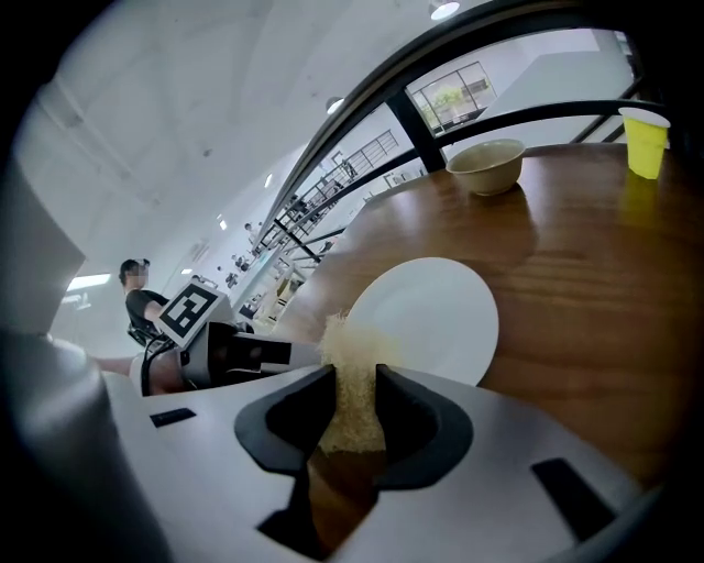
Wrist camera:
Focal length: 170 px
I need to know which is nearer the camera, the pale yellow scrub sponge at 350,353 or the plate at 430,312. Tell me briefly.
The pale yellow scrub sponge, I think.
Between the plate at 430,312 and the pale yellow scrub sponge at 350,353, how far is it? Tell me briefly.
80 mm or so.
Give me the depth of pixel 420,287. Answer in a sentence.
The depth is 163 mm.
